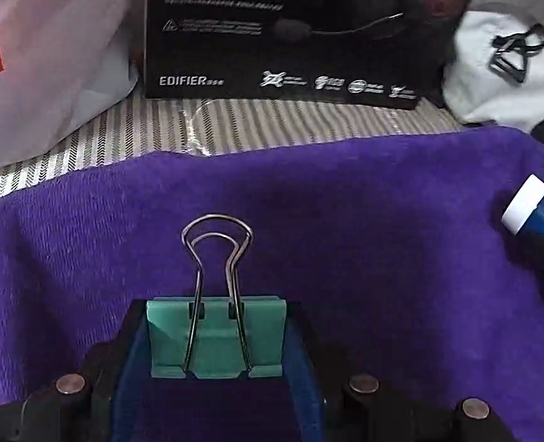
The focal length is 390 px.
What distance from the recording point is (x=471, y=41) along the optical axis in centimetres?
24.4

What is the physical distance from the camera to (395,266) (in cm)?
18.9

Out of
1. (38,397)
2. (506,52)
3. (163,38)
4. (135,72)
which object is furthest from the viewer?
(506,52)

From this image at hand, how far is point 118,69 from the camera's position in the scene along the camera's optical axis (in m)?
0.195

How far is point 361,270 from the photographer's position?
182mm

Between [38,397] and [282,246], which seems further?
[282,246]

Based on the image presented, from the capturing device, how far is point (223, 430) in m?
0.127

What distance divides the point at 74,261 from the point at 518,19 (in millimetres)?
333

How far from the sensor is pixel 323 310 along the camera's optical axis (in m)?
0.166

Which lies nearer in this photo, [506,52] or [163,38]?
[163,38]

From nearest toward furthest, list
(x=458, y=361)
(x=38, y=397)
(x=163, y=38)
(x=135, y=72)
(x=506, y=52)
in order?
(x=38, y=397) < (x=458, y=361) < (x=163, y=38) < (x=135, y=72) < (x=506, y=52)

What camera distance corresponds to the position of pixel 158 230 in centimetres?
15.2

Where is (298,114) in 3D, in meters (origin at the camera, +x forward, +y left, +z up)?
(0.248, -0.019, 0.070)

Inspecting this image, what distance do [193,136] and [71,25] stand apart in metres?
0.098

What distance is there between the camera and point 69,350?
12.1 cm

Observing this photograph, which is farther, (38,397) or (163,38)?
(163,38)

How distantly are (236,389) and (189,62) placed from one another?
177 millimetres

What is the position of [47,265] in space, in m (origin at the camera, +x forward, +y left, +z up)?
(0.127, 0.084, -0.018)

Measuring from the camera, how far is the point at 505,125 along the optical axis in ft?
0.850

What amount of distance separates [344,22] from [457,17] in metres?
0.090

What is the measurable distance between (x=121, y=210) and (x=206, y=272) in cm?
4.3

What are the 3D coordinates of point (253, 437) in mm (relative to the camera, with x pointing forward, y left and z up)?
(129, 4, -81)

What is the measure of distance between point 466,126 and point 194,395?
0.296m
